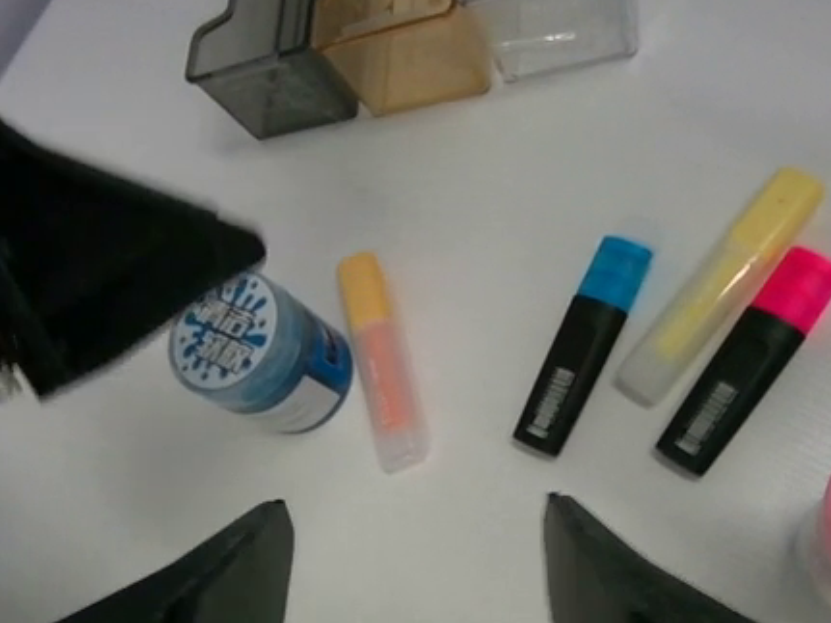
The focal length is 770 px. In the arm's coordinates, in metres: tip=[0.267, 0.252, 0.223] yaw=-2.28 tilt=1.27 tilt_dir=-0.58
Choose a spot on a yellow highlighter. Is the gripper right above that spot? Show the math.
Yellow highlighter: at (772, 222)
Going straight down, the gripper lands at: (606, 617)
Offset right in the image ≈ 0.089 m
Offset up in the image ≈ 0.157 m
Image right, in the arm's axes = (cos(yaw), sin(yaw)) = (cos(-2.28), sin(-2.28)) = (-0.651, -0.759)
Image up, in the arm's axes = (-sin(yaw), cos(yaw)) = (0.759, -0.651)
Move = offset right × image right + offset up × image up = 0.089 × (-0.651, -0.759) + 0.157 × (0.759, -0.651) = (0.061, -0.170) m
Goal = tip + move = (0.267, 0.252) + (0.061, -0.170) = (0.328, 0.082) m
Length of the move = √(0.061² + (-0.170)²) = 0.181 m
Lined up (within 0.02 m)? 0.181 ≥ 0.02, so no
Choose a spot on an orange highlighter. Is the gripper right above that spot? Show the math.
Orange highlighter: at (398, 429)
Going straight down, the gripper lands at: (606, 617)
Offset right in the image ≈ -0.090 m
Offset up in the image ≈ 0.093 m
Image right, in the arm's axes = (cos(yaw), sin(yaw)) = (cos(-2.28), sin(-2.28)) = (-0.651, -0.759)
Image up, in the arm's axes = (-sin(yaw), cos(yaw)) = (0.759, -0.651)
Move = offset right × image right + offset up × image up = -0.090 × (-0.651, -0.759) + 0.093 × (0.759, -0.651) = (0.129, 0.008) m
Goal = tip + move = (0.267, 0.252) + (0.129, 0.008) = (0.396, 0.260) m
Length of the move = √(0.129² + 0.008²) = 0.129 m
Lined up (within 0.02 m)? 0.129 ≥ 0.02, so no
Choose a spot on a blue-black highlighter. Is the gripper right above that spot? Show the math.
Blue-black highlighter: at (587, 334)
Going straight down, the gripper lands at: (606, 617)
Offset right in the image ≈ 0.005 m (measured parallel to the ground, though from here the point appears left of the landing spot)
Offset up in the image ≈ 0.122 m
Image right, in the arm's axes = (cos(yaw), sin(yaw)) = (cos(-2.28), sin(-2.28)) = (-0.651, -0.759)
Image up, in the arm's axes = (-sin(yaw), cos(yaw)) = (0.759, -0.651)
Move = offset right × image right + offset up × image up = 0.005 × (-0.651, -0.759) + 0.122 × (0.759, -0.651) = (0.089, -0.083) m
Goal = tip + move = (0.267, 0.252) + (0.089, -0.083) = (0.356, 0.169) m
Length of the move = √(0.089² + (-0.083)²) = 0.122 m
Lined up (within 0.02 m)? 0.122 ≥ 0.02, so no
